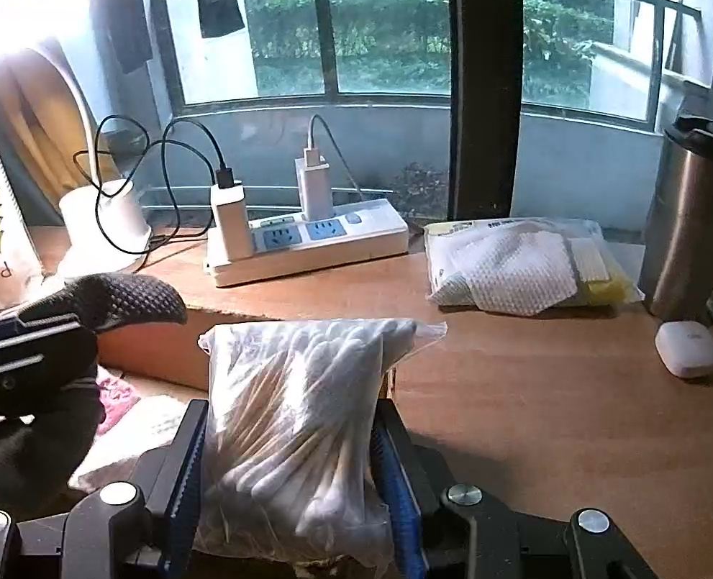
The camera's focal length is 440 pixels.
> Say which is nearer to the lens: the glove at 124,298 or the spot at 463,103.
the glove at 124,298
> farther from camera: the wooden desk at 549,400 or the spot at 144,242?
the spot at 144,242
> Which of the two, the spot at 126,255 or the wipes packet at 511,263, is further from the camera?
the spot at 126,255
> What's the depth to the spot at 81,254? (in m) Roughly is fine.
approx. 0.42 metres
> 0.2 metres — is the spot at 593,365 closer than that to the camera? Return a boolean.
false
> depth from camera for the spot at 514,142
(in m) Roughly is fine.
approx. 0.45 metres
